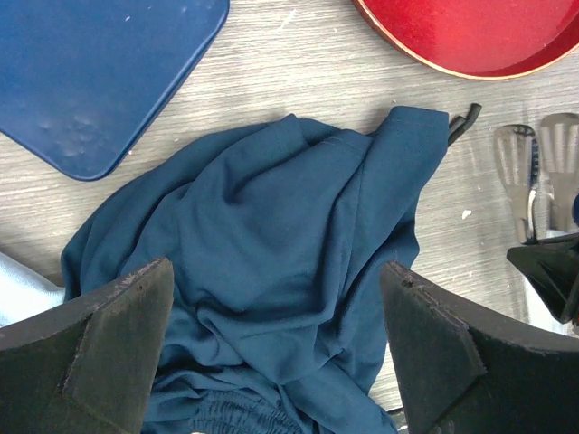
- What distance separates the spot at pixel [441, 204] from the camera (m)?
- ~0.372 m.
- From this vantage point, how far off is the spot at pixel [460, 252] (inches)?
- ~15.2 in.
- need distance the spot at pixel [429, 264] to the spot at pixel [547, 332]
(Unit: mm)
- ~308 mm.
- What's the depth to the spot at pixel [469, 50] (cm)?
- ~34.9 cm.
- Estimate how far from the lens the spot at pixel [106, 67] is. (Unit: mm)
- ~278 mm.
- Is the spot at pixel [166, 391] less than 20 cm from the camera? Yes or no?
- No.
